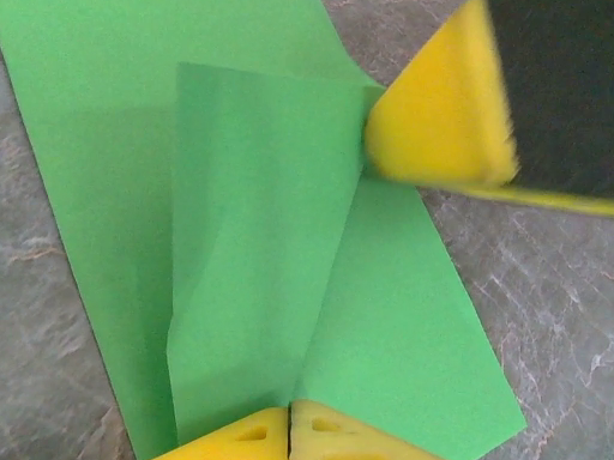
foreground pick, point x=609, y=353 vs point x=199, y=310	Point x=199, y=310
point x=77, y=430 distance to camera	3 inches
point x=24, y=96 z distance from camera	4 inches
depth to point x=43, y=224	4 inches
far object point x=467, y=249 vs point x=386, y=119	Point x=467, y=249
